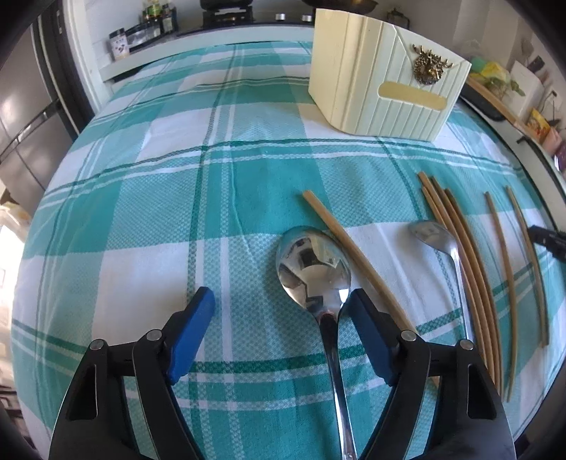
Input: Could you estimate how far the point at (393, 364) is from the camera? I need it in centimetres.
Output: Estimated at 6 cm.
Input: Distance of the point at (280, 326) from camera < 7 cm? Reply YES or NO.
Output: NO
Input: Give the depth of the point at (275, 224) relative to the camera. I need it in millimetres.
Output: Roughly 143 mm.
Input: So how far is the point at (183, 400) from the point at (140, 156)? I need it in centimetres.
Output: About 21 cm, straight-line.
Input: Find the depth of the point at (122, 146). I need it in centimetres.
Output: I'd say 19 cm.
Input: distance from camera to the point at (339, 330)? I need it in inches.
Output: About 4 in.
